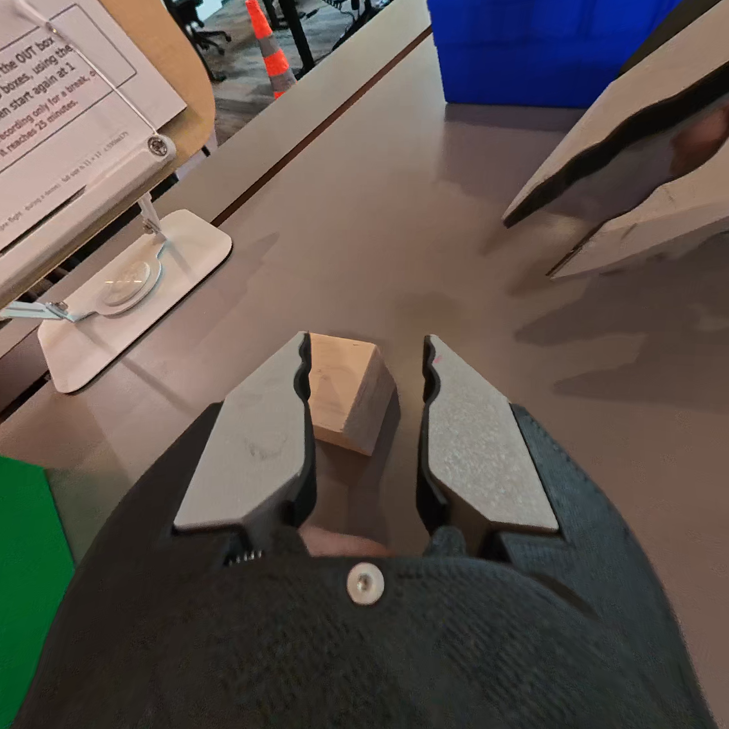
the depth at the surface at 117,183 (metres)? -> Around 0.220 m
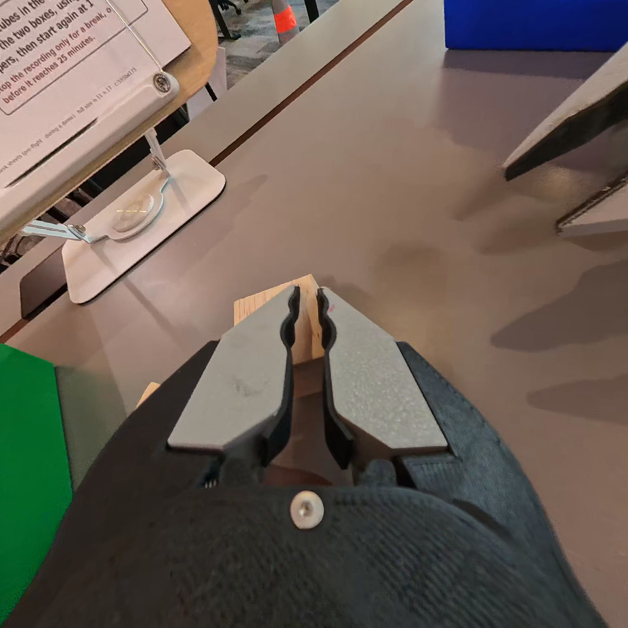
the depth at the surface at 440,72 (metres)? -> Around 0.297 m
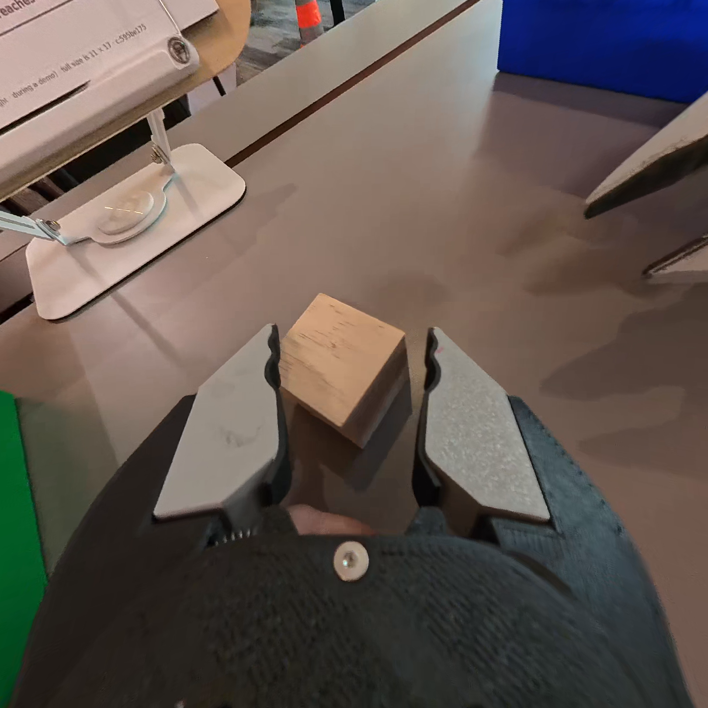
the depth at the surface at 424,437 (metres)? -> Around 0.077 m
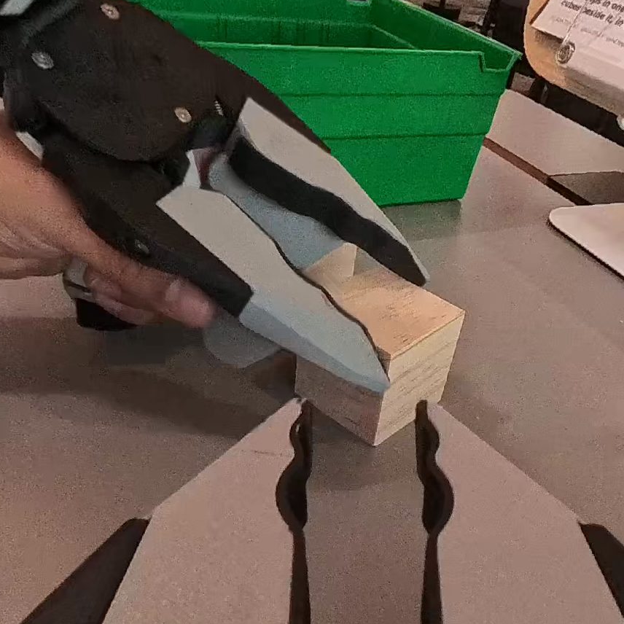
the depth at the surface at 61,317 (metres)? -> Around 0.318 m
